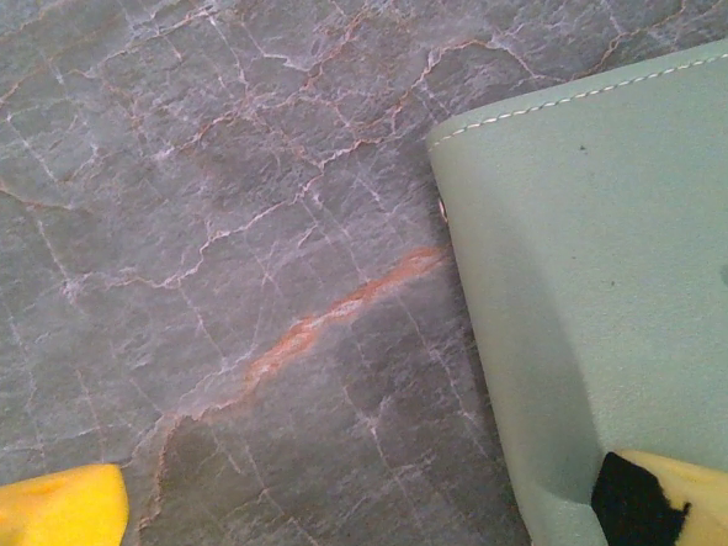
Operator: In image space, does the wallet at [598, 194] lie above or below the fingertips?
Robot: Above.
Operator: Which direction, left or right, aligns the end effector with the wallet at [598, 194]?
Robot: Right.
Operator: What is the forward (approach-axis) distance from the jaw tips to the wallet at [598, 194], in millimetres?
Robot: 22 mm.
